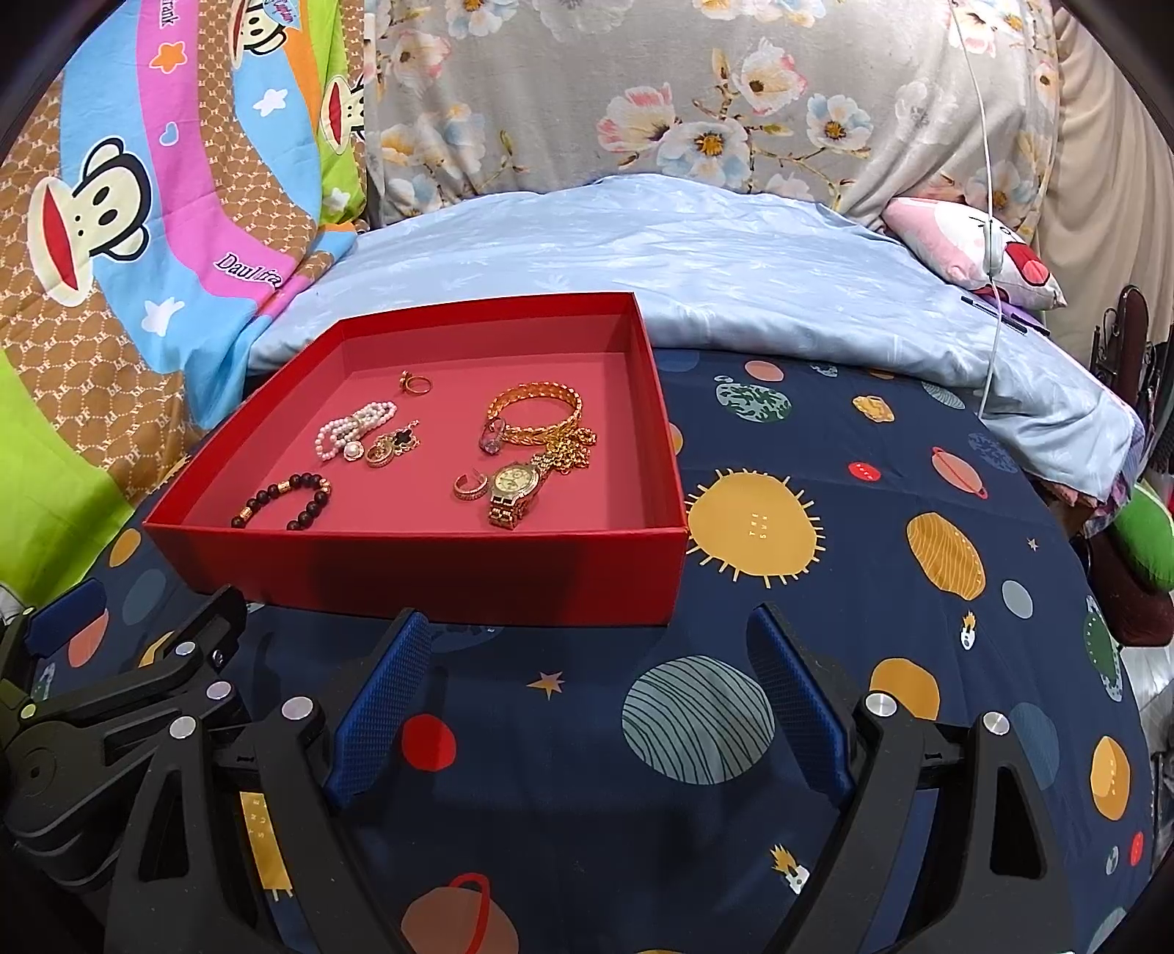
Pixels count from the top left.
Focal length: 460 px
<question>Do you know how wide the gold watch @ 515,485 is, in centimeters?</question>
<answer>About 2.2 cm</answer>
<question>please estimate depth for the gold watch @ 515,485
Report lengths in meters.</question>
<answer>About 0.201 m</answer>
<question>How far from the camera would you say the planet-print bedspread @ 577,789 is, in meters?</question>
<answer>About 0.115 m</answer>
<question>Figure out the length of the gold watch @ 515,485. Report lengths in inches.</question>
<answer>About 1.3 in</answer>
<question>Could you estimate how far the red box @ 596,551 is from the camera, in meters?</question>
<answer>About 0.131 m</answer>
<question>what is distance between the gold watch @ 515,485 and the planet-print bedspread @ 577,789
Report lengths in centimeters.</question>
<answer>About 13.0 cm</answer>
